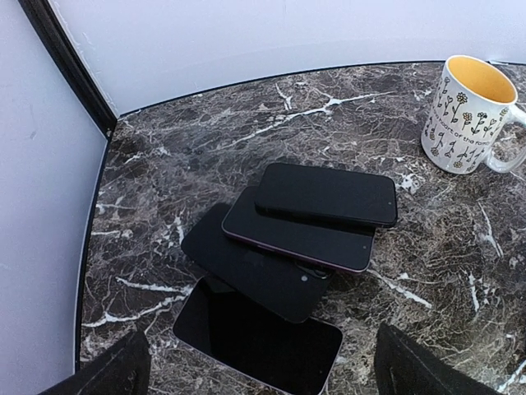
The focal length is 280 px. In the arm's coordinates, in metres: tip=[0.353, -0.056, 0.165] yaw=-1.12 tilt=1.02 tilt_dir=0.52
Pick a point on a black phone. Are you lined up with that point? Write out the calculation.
Black phone: pixel (289, 357)
Where the gripper would land if lowered straight down: (282, 358)
Offset right in the image ≈ 0.006 m
Offset up in the image ≈ 0.001 m
Image right, in the arm's axes = (cos(yaw), sin(yaw)) = (cos(-1.12), sin(-1.12)) = (0.436, -0.900)
Image up, in the arm's axes = (-sin(yaw), cos(yaw)) = (0.900, 0.436)
Move = offset right * image right + offset up * image up = 0.006 * (0.436, -0.900) + 0.001 * (0.900, 0.436) = (0.004, -0.005) m
Goal = tip + move = (0.353, -0.056) + (0.004, -0.005) = (0.357, -0.061) m
Distance to move = sqrt(0.004^2 + (-0.005)^2) = 0.006 m
Lined up (within 0.02 m)? 0.006 < 0.02, so yes
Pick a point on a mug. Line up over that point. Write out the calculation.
Mug: pixel (475, 98)
Where the gripper would land if lowered straight down: (282, 358)
Offset right in the image ≈ 0.202 m
Offset up in the image ≈ 0.179 m
Image right, in the arm's axes = (cos(yaw), sin(yaw)) = (cos(-1.12), sin(-1.12)) = (0.436, -0.900)
Image up, in the arm's axes = (-sin(yaw), cos(yaw)) = (0.900, 0.436)
Move = offset right * image right + offset up * image up = 0.202 * (0.436, -0.900) + 0.179 * (0.900, 0.436) = (0.249, -0.104) m
Goal = tip + move = (0.353, -0.056) + (0.249, -0.104) = (0.602, -0.160) m
Distance to move = sqrt(0.249^2 + (-0.104)^2) = 0.270 m
Lined up before the move (within 0.02 m)? 0.270 >= 0.02, so no
